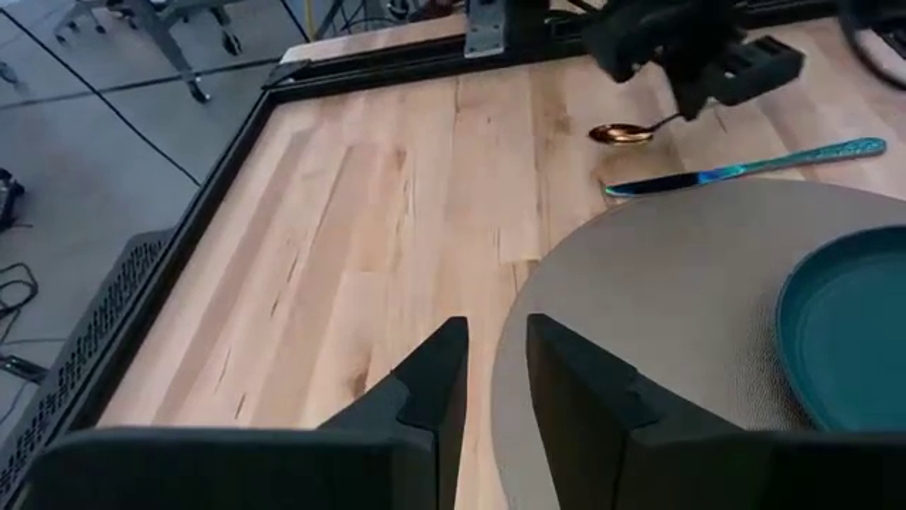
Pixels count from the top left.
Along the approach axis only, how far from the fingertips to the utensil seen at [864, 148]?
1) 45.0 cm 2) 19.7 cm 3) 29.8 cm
3) 29.8 cm
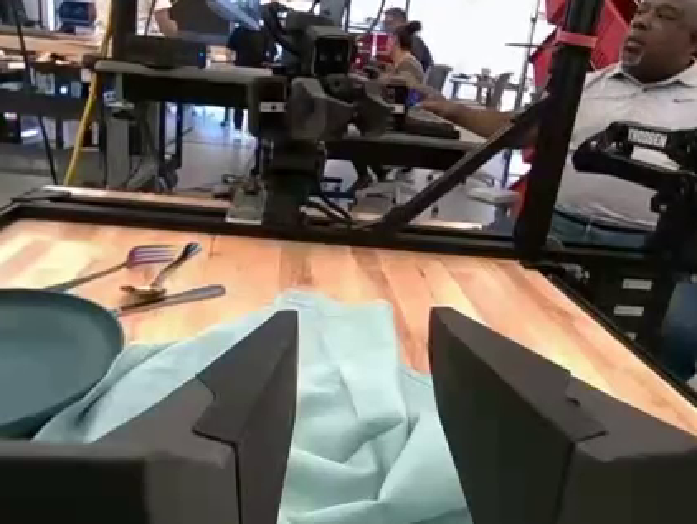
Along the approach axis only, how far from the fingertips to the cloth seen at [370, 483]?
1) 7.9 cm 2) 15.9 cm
2) 15.9 cm
